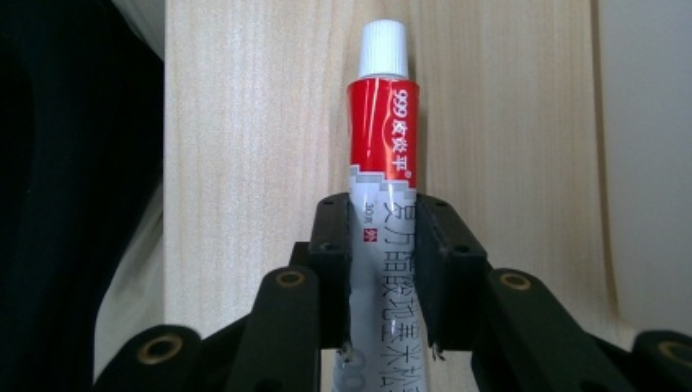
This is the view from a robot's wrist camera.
the red-and-white tube near x=384, y=138 further than 4.9 cm from cam
Yes or no? -> Yes
Looking from the camera, how much further away is point x=420, y=57 than point x=369, y=320, in cm? Tell me briefly. -> Something like 3.9 cm.
Give the depth of point x=611, y=33 relative to the camera. (Unit: cm) Tell me briefly. -> About 11.7 cm from the camera.
